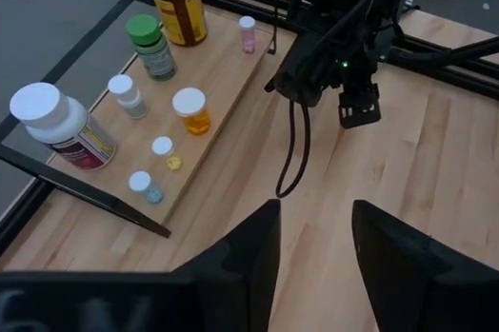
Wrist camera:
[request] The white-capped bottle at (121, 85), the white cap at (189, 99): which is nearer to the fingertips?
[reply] The white cap is the closer one.
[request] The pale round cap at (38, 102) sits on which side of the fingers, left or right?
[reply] Left, no doubt.
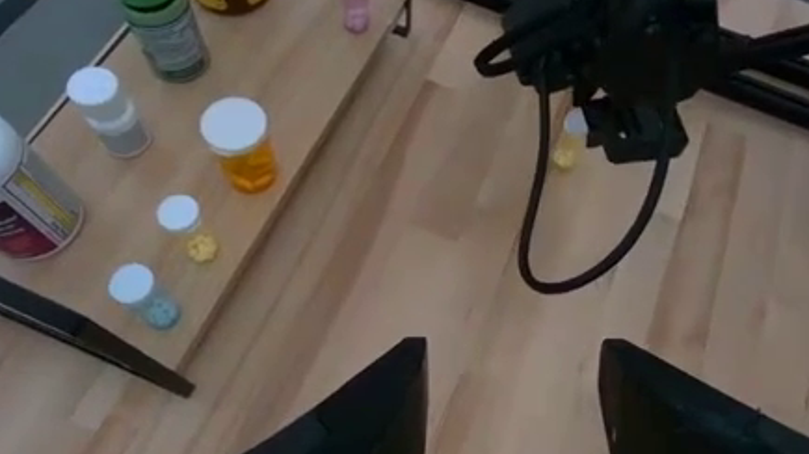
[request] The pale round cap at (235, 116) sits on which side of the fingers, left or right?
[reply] Left, no doubt.
